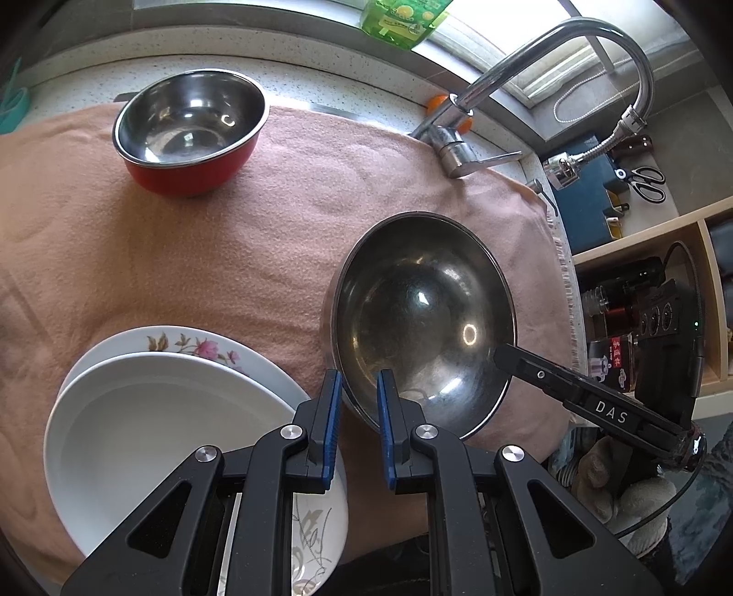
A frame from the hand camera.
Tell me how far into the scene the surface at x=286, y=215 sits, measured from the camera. 0.196 metres
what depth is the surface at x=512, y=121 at 0.408 metres
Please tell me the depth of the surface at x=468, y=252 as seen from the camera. 0.187 metres
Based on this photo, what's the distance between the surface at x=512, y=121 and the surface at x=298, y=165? 0.467 metres
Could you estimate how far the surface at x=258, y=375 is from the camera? 0.147 metres
